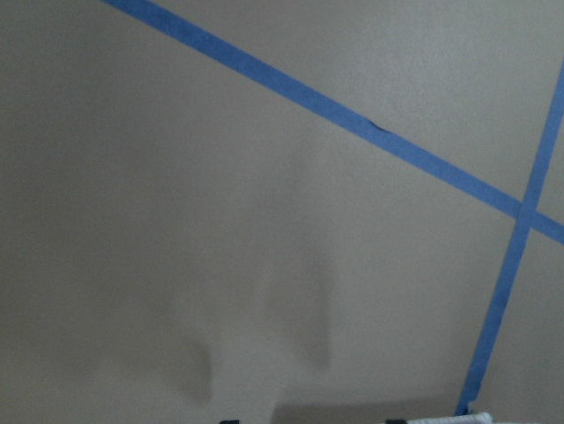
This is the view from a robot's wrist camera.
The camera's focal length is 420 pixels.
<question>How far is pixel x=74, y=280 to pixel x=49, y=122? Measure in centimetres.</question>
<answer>6.3</answer>
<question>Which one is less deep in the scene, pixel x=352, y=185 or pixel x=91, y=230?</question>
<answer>pixel x=91, y=230</answer>
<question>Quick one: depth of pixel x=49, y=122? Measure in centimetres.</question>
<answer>16.5</answer>
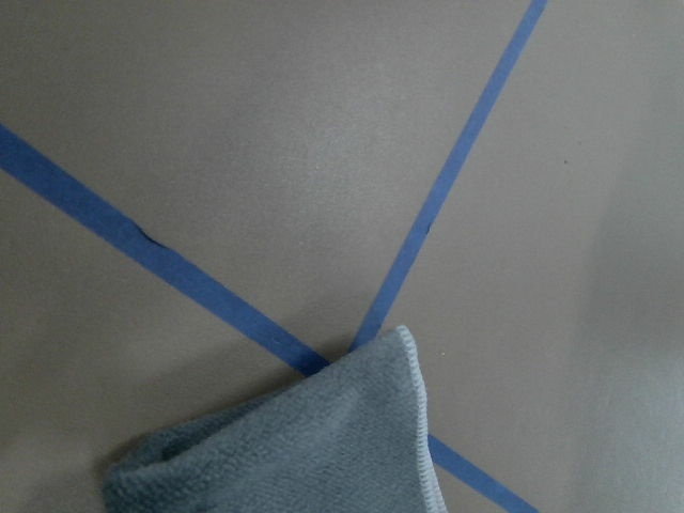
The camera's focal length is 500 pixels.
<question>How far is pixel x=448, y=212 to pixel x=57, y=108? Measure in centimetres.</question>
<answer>16.9</answer>
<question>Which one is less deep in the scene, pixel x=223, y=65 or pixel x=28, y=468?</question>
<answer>pixel x=28, y=468</answer>
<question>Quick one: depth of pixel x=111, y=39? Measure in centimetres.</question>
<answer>15.8</answer>
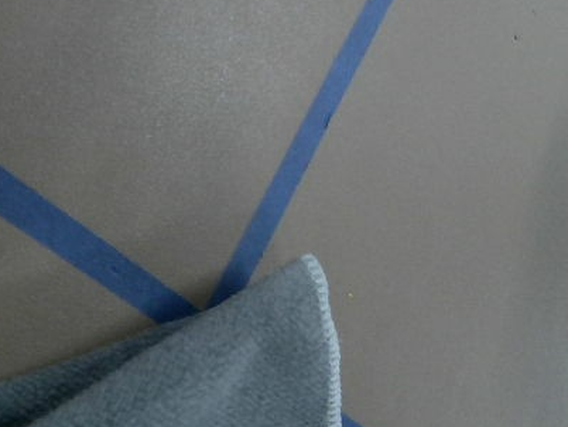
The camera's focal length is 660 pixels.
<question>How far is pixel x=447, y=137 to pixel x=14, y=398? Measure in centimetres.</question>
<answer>18.8</answer>
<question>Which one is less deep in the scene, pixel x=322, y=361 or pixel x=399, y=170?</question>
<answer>pixel x=322, y=361</answer>
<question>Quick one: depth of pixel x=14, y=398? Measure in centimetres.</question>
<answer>16.1</answer>
